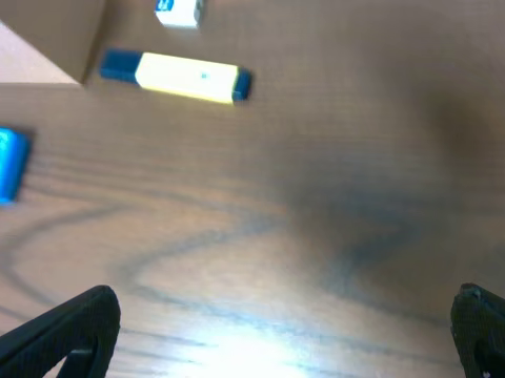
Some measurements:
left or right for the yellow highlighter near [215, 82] left
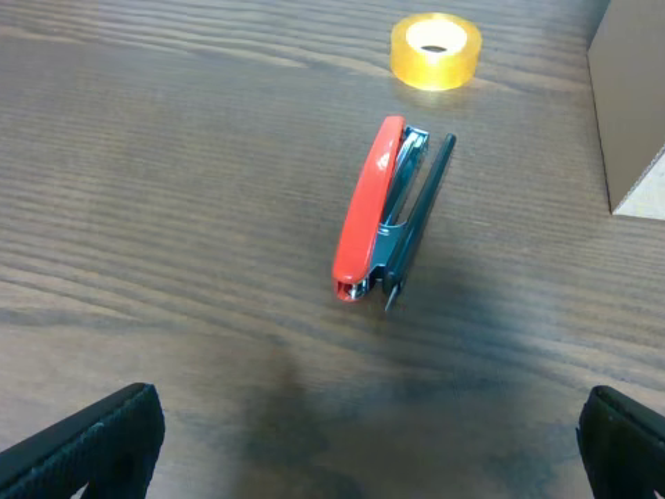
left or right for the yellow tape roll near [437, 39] right
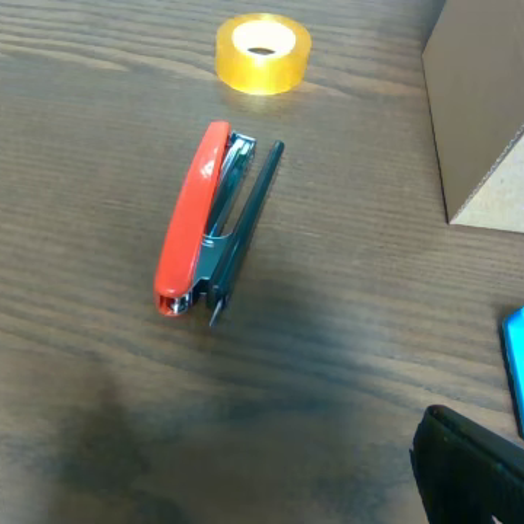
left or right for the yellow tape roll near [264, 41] right
